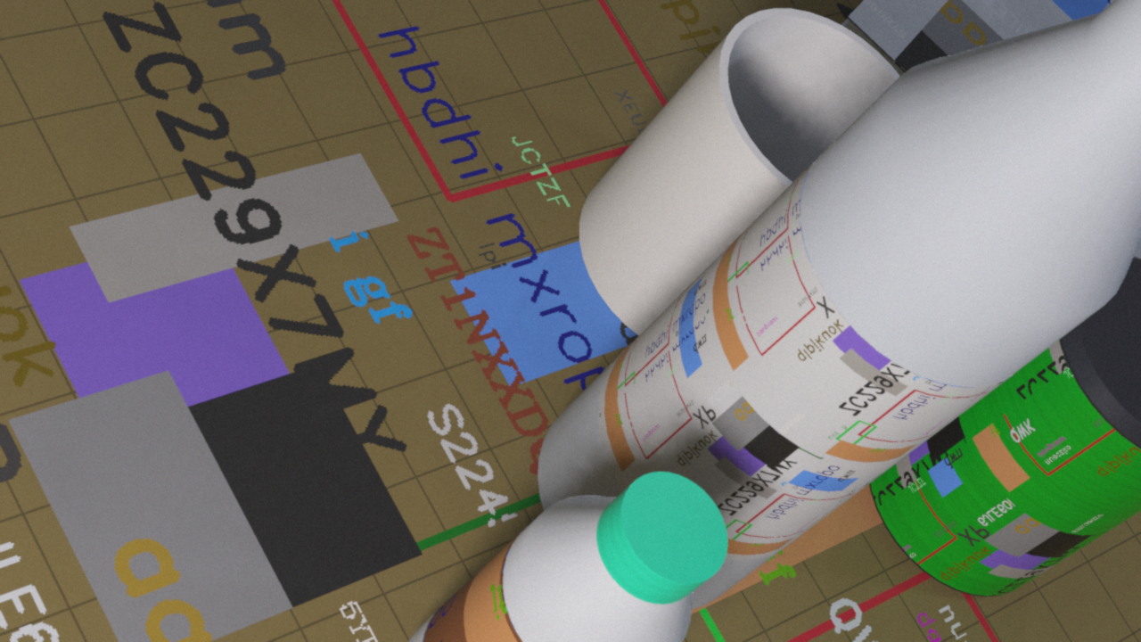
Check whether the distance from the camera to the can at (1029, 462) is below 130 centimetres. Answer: Yes
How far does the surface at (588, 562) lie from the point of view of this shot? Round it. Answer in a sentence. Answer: I'd say 52 centimetres.
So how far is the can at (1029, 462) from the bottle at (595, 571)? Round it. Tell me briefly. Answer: roughly 19 centimetres
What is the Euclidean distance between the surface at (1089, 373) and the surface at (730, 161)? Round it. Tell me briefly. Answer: Best guess: 12 centimetres.
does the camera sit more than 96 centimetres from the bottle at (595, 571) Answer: No
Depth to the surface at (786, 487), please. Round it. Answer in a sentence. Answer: The surface at (786, 487) sits about 57 centimetres away.
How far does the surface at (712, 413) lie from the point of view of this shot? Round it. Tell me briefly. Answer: About 57 centimetres from the camera.
